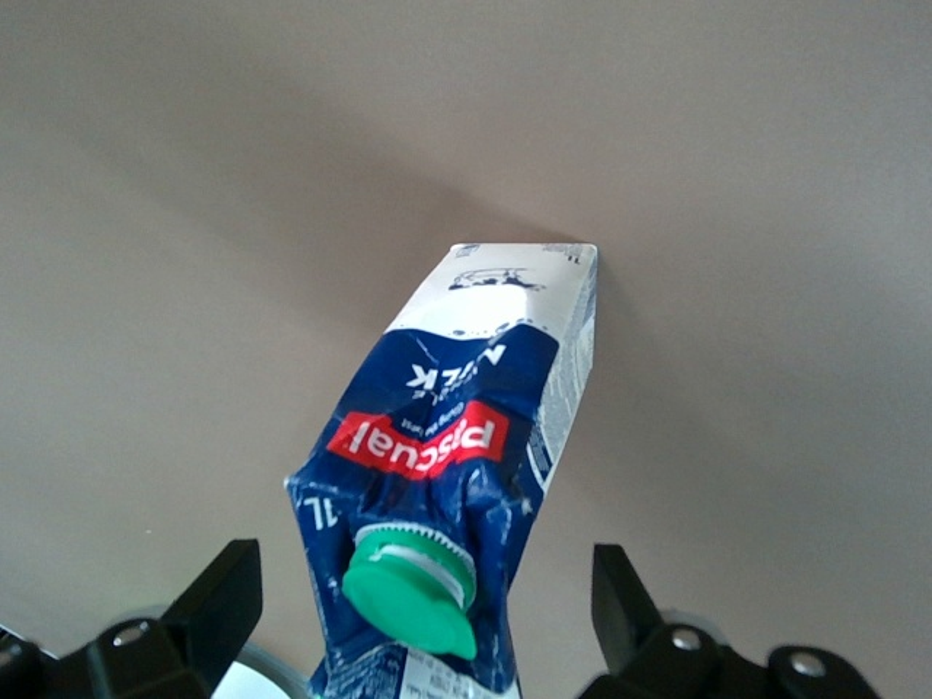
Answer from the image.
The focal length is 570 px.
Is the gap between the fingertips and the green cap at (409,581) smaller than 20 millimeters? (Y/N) N
